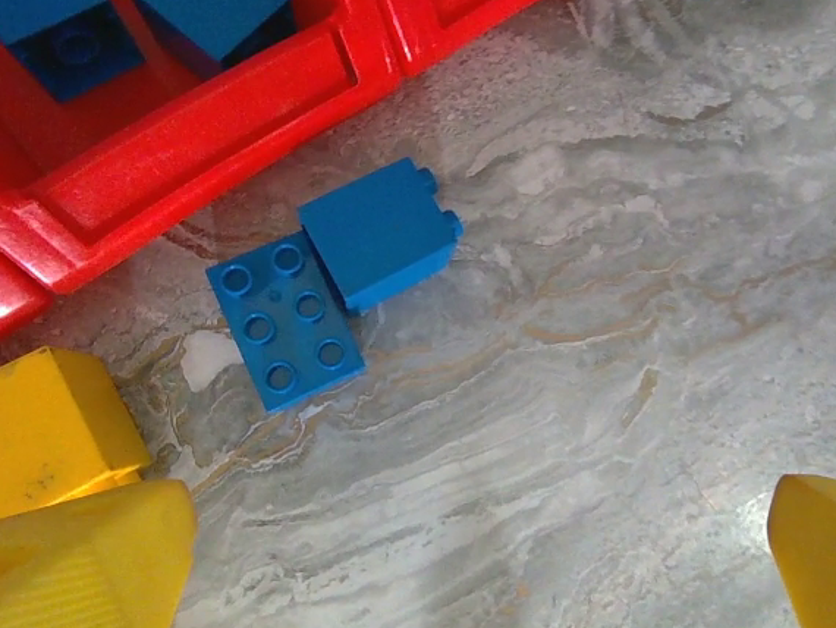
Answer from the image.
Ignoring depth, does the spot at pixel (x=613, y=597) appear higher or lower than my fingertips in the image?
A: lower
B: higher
A
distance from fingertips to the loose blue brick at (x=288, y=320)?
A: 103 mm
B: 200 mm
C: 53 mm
A
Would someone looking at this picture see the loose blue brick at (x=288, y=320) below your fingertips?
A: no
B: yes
A
